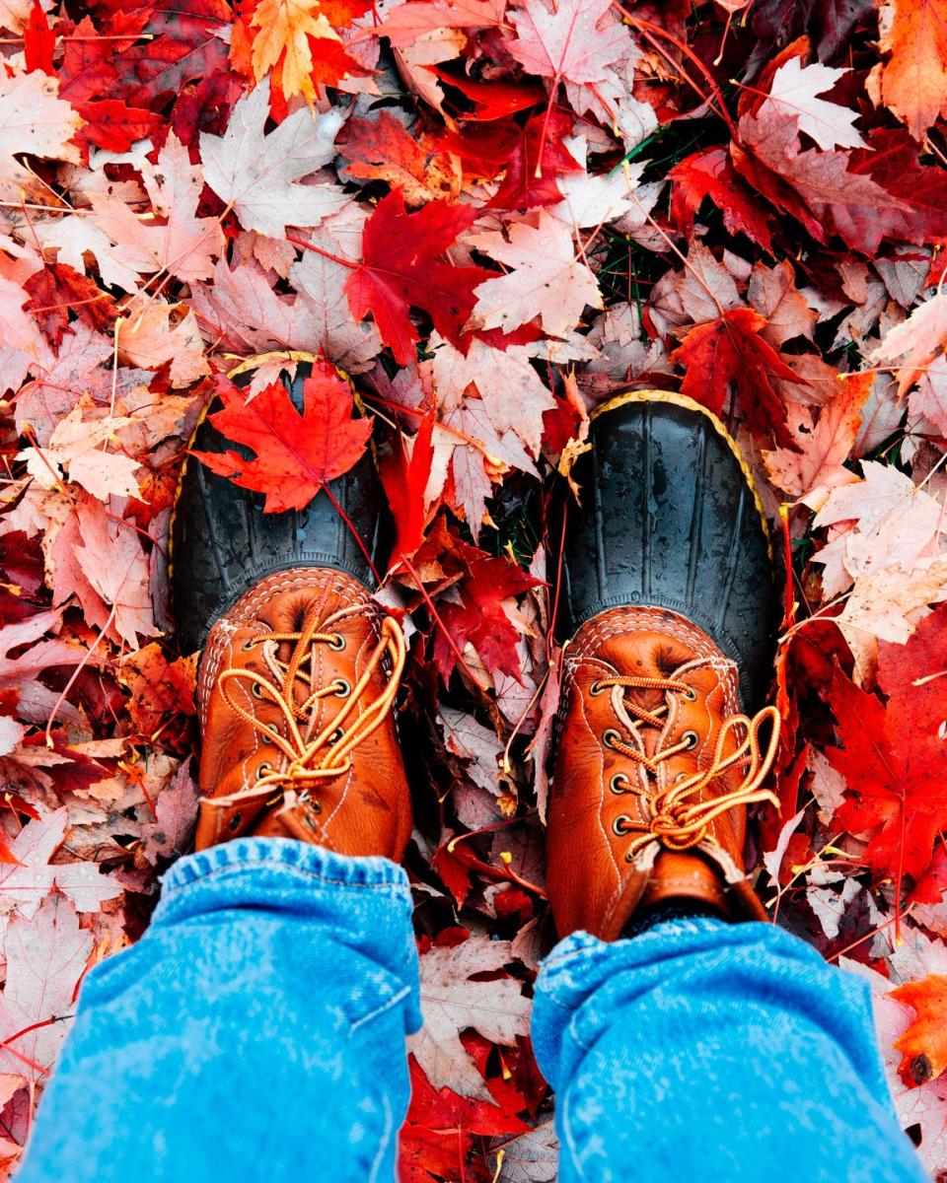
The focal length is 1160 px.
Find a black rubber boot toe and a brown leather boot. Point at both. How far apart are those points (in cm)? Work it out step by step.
Black rubber boot toe: pixel (673, 530), depth ≈ 65.4 cm
Brown leather boot: pixel (661, 670), depth ≈ 61.5 cm
Offset in the image plane ≈ 7.8 cm
Depth offset = 65.4 - 61.5 = 3.9 cm
Straight-line distance = √(offset in the image plane² + depth offset²) = √(7.8² + 3.9²) = 8.7 cm
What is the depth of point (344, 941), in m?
0.443
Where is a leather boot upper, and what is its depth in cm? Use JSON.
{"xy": [652, 773], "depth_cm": 56.9}
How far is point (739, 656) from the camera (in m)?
0.652
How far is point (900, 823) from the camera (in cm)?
59.7
